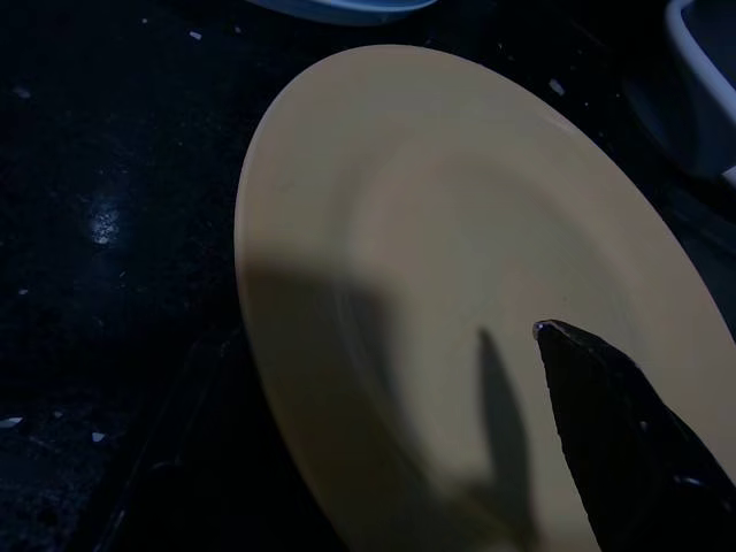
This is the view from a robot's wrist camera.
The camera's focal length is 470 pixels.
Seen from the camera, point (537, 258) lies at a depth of 18.0 centimeters.
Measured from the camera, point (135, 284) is 11.6 centimeters away.
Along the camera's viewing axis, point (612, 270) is 20.1 centimeters out.
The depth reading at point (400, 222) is 14.5 centimeters.
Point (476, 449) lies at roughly 11.9 centimeters from the camera.
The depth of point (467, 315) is 14.2 centimeters.
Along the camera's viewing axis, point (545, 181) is 20.1 centimeters out.
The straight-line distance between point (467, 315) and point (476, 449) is 4.0 centimeters.
